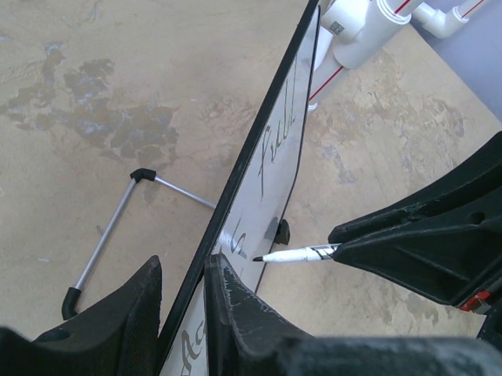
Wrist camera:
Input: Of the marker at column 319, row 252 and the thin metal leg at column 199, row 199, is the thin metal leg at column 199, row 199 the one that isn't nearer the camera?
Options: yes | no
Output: yes
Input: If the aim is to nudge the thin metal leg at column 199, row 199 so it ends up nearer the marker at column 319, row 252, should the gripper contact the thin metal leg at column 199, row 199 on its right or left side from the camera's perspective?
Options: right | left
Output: left
